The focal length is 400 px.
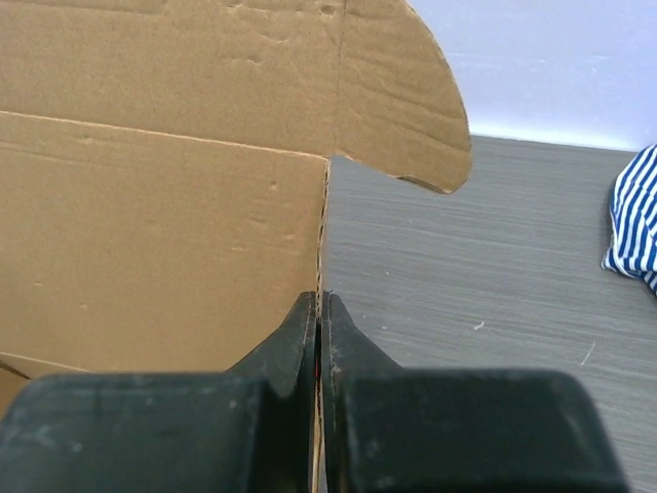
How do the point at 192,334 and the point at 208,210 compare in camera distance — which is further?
the point at 192,334

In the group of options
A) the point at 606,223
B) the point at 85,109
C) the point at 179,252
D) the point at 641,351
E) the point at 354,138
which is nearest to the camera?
the point at 354,138

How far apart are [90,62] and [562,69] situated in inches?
21.71

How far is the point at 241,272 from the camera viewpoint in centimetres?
19.0

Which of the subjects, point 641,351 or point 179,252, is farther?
point 641,351

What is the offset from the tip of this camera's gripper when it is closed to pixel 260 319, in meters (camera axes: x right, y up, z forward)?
(-0.030, -0.017, 0.057)

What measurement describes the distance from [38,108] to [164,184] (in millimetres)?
57

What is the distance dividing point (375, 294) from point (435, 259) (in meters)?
0.079

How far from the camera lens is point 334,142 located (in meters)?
0.138

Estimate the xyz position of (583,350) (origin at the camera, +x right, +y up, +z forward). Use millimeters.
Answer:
(230, -88, 352)

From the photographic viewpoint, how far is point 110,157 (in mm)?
169

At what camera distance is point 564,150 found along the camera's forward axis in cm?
53.2

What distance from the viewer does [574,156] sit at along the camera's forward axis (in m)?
0.523

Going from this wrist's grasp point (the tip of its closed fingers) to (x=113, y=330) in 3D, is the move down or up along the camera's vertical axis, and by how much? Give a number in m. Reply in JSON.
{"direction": "down", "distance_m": 0.032}

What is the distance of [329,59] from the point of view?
0.398 feet

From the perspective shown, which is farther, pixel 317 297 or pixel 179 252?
pixel 179 252

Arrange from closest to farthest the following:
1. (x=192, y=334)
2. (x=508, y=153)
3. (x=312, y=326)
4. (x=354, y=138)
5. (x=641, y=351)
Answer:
(x=312, y=326) < (x=354, y=138) < (x=192, y=334) < (x=641, y=351) < (x=508, y=153)

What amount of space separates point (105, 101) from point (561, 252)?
1.428 ft

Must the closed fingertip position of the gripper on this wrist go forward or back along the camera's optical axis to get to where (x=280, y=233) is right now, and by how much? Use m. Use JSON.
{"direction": "forward", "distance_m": 0.021}

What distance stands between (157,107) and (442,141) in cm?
10.3

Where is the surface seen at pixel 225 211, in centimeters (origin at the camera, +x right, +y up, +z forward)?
(-4.1, 1.7, 17.1)

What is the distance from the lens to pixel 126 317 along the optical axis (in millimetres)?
240

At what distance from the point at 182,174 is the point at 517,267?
14.28 inches

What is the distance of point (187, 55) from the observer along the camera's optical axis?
0.441 feet

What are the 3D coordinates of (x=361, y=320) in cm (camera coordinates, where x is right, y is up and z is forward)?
(3.7, -6.6, 38.5)

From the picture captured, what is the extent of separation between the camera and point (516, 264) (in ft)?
1.366

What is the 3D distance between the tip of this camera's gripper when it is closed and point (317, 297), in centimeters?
1.0
